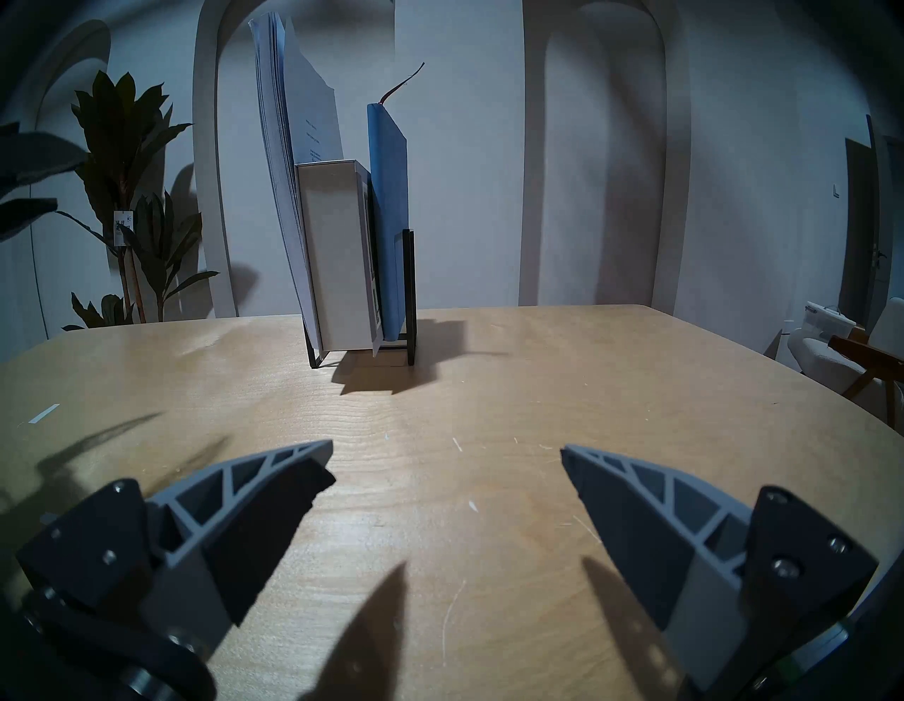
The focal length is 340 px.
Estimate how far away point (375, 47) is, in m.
1.249
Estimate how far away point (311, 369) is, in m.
0.365
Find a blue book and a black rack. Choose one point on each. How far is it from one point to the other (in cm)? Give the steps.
Blue book: pixel (387, 142), depth ≈ 28.6 cm
Black rack: pixel (409, 337), depth ≈ 36.8 cm
Gap across the image ≈ 16.8 cm
Depth gap = 36.8 - 28.6 = 8.2 cm
Straight-line distance = √(gap across the image² + depth gap²) = √(16.8² + 8.2²) = 18.7 cm
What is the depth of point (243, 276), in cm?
150.5
